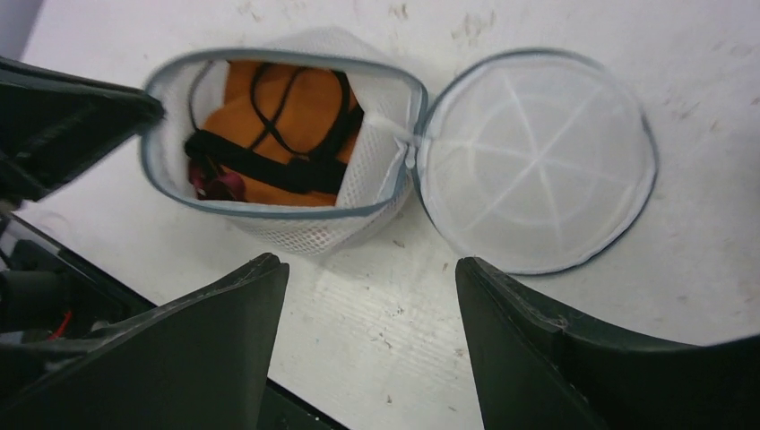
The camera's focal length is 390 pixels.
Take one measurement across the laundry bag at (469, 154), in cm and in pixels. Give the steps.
Actual span ~ 34.0 cm
Endpoints: (154, 126), (655, 171)
Span in the image = sqrt((655 - 154)**2 + (171 - 126)**2) = 503 px
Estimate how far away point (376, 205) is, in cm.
25.1
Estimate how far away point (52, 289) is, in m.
0.411
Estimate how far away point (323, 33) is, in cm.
26.4
